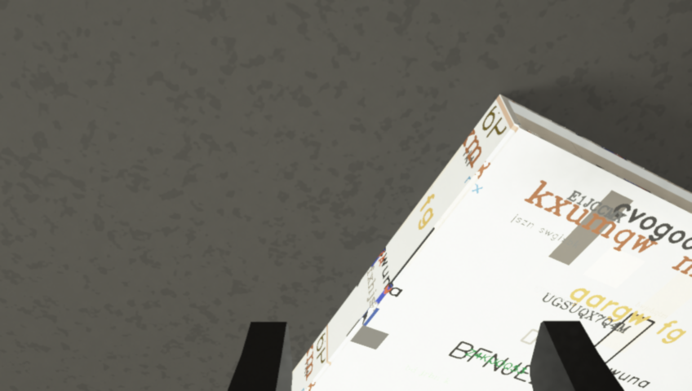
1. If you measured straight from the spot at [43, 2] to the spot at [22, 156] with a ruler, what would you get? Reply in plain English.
The spot at [43, 2] and the spot at [22, 156] sit about 1.6 inches from each other.
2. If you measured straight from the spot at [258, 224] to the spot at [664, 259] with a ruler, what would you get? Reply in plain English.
The spot at [258, 224] and the spot at [664, 259] sit about 4.2 inches from each other.
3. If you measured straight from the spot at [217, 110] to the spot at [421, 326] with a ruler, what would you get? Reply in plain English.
The spot at [217, 110] and the spot at [421, 326] sit about 3.2 inches from each other.
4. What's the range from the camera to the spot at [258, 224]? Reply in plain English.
The distance between the lens and the spot at [258, 224] is 6.5 inches.
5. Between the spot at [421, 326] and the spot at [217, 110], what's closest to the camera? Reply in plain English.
Of the spot at [421, 326] and the spot at [217, 110], the camera is closer to the spot at [217, 110].
